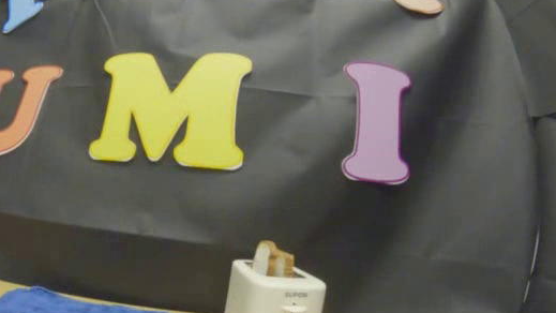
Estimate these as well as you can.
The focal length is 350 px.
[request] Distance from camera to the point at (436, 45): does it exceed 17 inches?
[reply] yes
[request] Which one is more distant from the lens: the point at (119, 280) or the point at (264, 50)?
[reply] the point at (264, 50)
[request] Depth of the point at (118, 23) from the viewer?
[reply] 32.8 inches
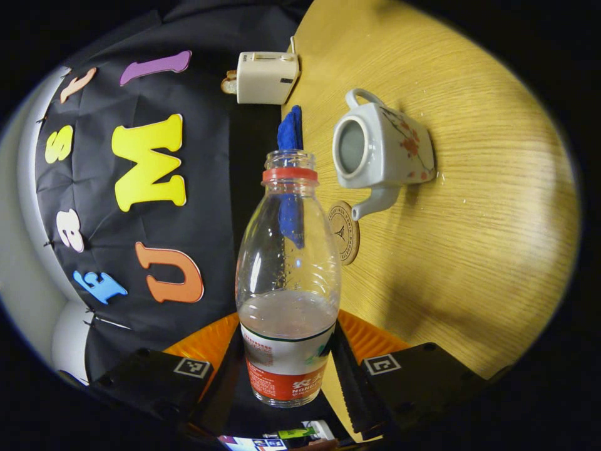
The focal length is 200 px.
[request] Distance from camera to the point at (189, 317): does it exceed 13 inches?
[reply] yes
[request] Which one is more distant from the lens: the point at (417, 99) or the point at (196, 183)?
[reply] the point at (196, 183)
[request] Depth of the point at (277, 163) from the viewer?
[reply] 3.6 inches
